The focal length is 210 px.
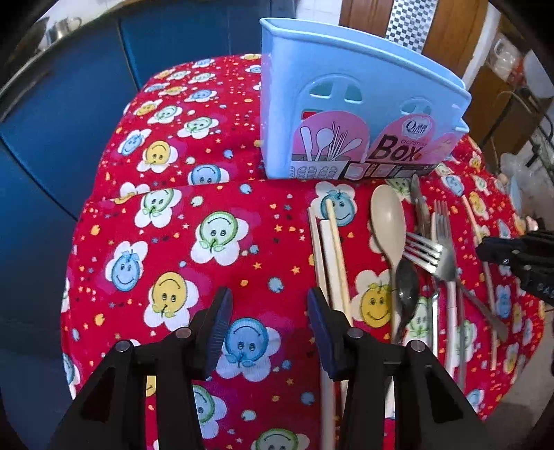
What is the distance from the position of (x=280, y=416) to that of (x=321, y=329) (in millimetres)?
68

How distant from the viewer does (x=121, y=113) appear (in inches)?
16.14

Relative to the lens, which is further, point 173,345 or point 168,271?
point 168,271

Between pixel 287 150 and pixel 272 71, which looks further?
pixel 287 150

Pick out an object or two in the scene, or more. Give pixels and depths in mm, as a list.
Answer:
- beige spoon [387, 215]: 140 mm

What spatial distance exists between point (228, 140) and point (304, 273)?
138mm

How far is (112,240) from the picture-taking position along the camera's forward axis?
13.3 cm

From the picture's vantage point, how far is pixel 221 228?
13.9 cm

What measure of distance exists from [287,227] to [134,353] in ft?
0.376

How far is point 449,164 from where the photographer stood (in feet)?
0.669

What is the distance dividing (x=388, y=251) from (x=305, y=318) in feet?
0.235

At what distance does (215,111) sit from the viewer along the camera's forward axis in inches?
7.69

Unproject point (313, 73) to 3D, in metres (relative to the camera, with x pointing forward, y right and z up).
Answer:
(0.081, 0.020, 0.081)

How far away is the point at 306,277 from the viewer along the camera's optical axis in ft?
0.421

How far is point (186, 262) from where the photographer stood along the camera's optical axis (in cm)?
12.9

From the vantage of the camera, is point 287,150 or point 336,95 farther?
point 287,150

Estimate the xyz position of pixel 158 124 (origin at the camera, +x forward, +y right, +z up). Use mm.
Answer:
(184, -123, 122)

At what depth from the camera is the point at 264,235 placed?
0.139 meters
